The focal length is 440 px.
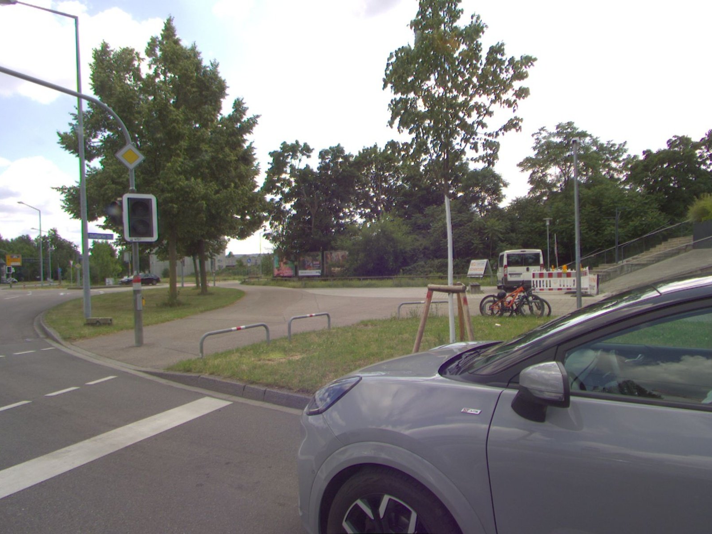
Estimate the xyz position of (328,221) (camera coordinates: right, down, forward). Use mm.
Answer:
(-3121, -5060, 50809)

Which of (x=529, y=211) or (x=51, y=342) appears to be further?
(x=529, y=211)

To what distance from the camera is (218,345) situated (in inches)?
371

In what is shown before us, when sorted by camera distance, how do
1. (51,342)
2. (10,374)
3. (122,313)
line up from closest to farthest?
(10,374)
(51,342)
(122,313)

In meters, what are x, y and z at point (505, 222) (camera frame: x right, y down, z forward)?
(15.62, -4.45, 44.60)

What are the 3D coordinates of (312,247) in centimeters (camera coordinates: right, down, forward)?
(-504, -213, 5122)

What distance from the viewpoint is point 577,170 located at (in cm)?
1075

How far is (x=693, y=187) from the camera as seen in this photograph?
36299mm

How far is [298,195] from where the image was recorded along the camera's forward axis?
5286 cm

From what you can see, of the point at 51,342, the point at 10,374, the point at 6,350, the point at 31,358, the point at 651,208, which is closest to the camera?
the point at 10,374

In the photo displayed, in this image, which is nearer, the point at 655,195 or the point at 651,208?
the point at 651,208

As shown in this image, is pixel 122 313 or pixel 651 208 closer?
pixel 122 313

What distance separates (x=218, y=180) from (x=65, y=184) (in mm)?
6015

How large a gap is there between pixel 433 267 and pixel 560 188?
16.0 meters

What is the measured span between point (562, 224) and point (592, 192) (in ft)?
13.2

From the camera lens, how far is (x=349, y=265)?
43358 mm

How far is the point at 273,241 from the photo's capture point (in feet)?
170

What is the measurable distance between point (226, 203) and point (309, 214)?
117ft

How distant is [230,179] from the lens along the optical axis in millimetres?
19837

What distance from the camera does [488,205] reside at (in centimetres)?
4798

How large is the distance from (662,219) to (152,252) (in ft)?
128

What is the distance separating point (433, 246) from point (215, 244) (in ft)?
73.0

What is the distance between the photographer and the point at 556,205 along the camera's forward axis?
41.0 metres
